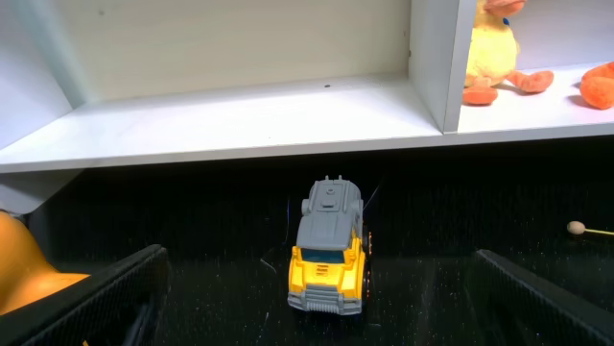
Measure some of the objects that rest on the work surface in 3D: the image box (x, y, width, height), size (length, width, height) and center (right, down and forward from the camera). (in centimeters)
1. yellow and gray toy truck: [288, 176, 82, 139], [9.1, 5.6, 7.7], [2.4, 6.7, 25.7] cm

